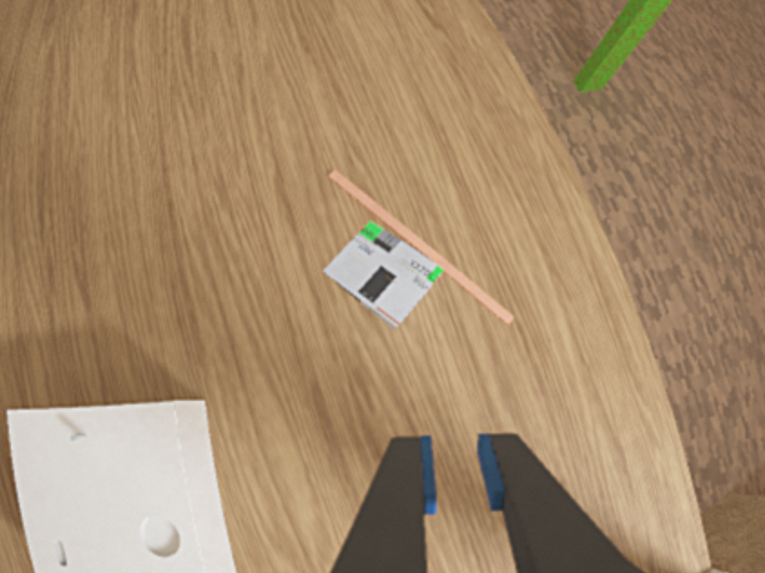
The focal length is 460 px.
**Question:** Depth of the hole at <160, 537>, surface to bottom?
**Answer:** approximately 8 mm

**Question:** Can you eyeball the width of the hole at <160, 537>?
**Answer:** approximately 33 mm

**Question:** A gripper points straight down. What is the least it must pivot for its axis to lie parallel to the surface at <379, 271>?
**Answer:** approximately 73°

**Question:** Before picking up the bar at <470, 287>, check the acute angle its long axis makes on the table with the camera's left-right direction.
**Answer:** approximately 40°

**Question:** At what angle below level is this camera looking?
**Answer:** approximately 76°

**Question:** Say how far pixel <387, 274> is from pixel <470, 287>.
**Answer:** approximately 80 mm

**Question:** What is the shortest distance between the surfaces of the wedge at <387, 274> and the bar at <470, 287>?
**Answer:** approximately 7 mm

